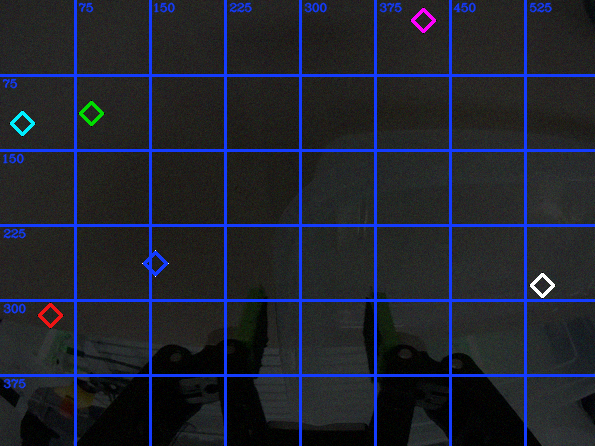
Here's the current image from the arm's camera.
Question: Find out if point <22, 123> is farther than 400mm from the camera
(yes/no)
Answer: no

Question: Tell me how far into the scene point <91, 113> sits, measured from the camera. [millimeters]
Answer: 172mm

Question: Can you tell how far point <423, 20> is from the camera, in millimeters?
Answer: 146mm

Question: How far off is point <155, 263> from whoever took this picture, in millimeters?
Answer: 234mm

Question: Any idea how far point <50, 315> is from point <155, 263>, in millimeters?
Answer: 171mm

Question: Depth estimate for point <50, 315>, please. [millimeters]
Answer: 277mm

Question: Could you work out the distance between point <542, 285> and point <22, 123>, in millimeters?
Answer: 441mm

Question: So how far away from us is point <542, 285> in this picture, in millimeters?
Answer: 248mm

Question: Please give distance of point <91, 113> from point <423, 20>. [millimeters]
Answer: 198mm

